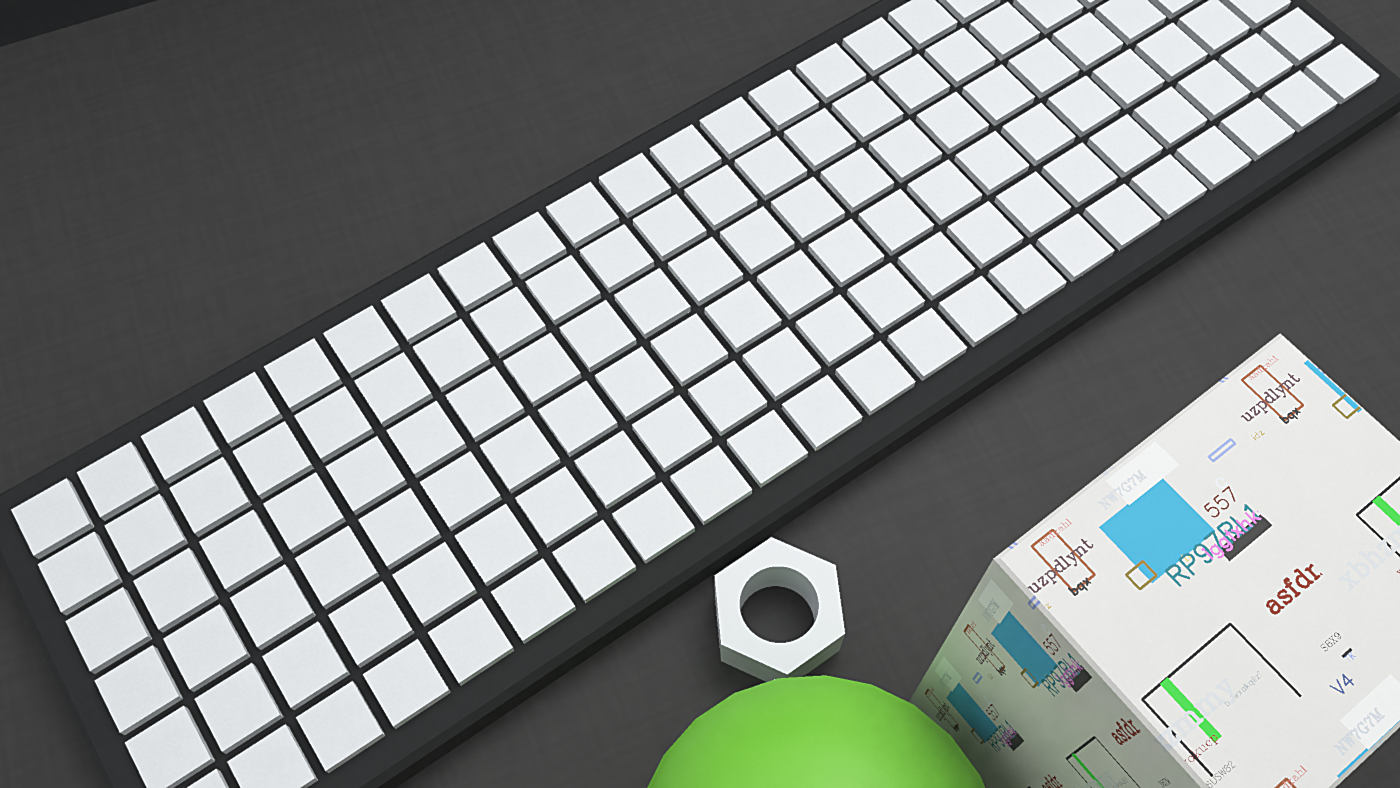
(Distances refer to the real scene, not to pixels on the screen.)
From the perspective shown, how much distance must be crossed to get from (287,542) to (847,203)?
0.622ft

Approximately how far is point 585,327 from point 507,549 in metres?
0.07

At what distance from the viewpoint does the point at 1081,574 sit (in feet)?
0.75

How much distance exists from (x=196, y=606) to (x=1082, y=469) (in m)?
0.25

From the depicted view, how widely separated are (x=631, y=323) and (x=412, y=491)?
7.9 cm

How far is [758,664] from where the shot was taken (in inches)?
13.02

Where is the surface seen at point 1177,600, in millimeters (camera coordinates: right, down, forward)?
(85, 37, 227)

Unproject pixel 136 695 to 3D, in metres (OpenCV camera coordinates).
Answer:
(-0.143, 0.077, 0.326)

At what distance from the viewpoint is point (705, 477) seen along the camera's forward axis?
0.35m

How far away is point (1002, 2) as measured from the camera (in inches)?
16.88

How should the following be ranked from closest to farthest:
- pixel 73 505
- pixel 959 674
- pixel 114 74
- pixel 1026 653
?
pixel 1026 653, pixel 959 674, pixel 73 505, pixel 114 74

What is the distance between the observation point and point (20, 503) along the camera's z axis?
353 mm

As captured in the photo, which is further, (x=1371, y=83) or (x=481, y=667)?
(x=1371, y=83)

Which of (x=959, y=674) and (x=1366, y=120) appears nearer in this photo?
(x=959, y=674)

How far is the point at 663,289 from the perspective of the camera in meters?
0.38

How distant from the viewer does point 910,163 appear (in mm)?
396

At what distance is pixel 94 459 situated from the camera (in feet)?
1.18
